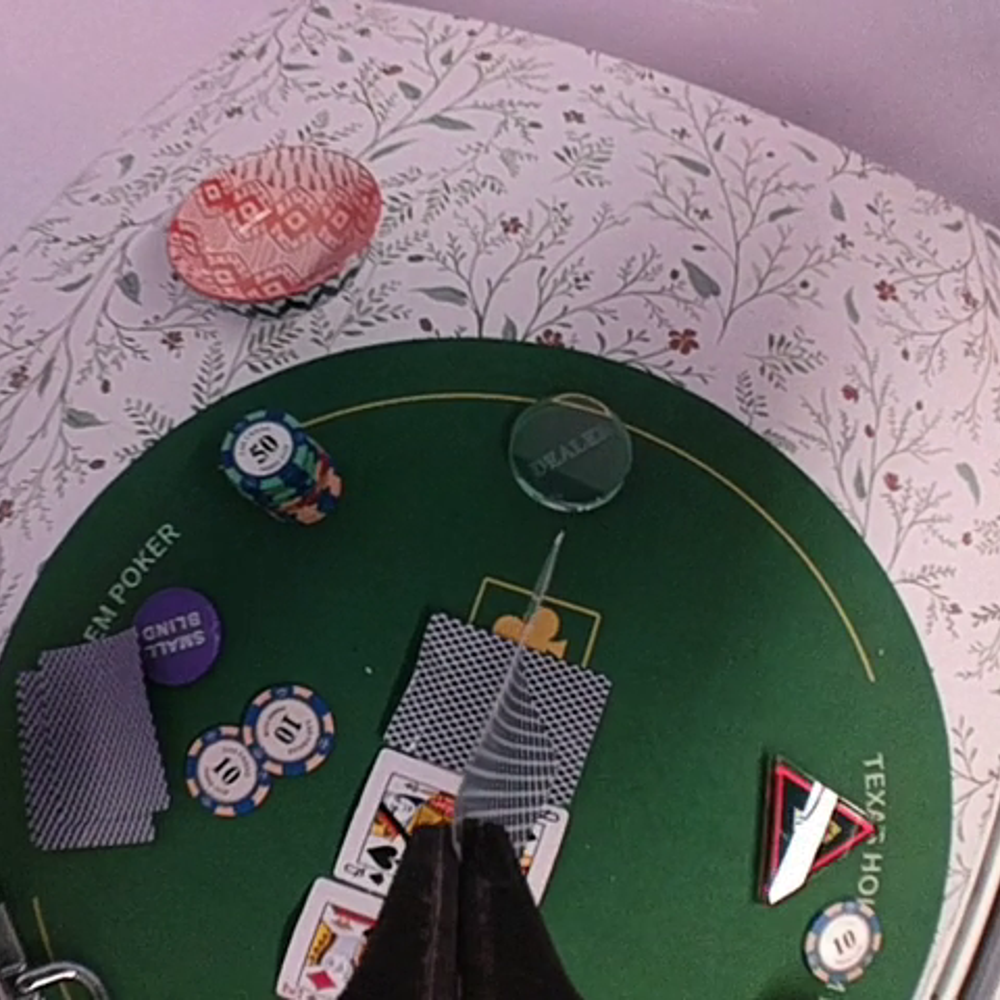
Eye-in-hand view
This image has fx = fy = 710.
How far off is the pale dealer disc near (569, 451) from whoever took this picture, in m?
About 0.340 m.
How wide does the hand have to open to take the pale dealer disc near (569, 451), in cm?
Around 6.0 cm across.
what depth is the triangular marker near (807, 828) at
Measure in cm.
Depth: 26.9 cm.
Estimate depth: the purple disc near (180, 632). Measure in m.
Roughly 0.308 m from the viewpoint.
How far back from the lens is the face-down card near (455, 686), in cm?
Roughly 30.0 cm from the viewpoint.
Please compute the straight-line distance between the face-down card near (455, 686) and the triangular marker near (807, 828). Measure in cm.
approx 17.5 cm
